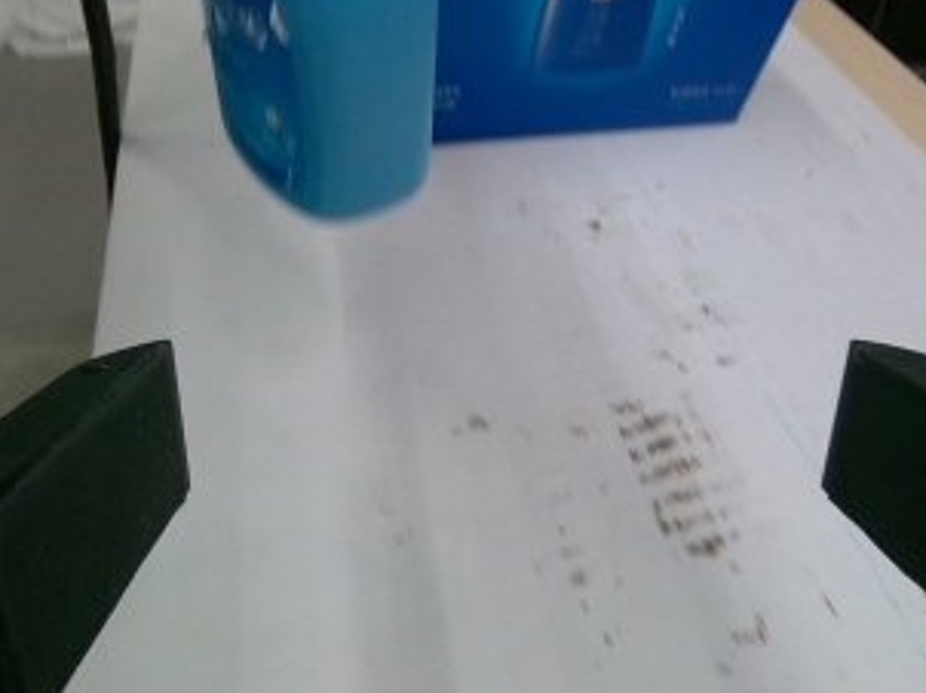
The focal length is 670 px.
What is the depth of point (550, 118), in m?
0.404
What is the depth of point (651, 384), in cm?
30.5
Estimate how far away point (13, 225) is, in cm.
129.8
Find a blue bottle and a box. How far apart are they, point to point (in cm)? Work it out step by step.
Blue bottle: pixel (320, 22), depth ≈ 14.0 cm
Box: pixel (590, 41), depth ≈ 36.7 cm
Gap in the image plane ≈ 14.2 cm
Depth gap = 36.7 - 14.0 = 22.7 cm
Total distance = √(gap in the image plane² + depth gap²) = √(14.2² + 22.7²) = 26.8 cm
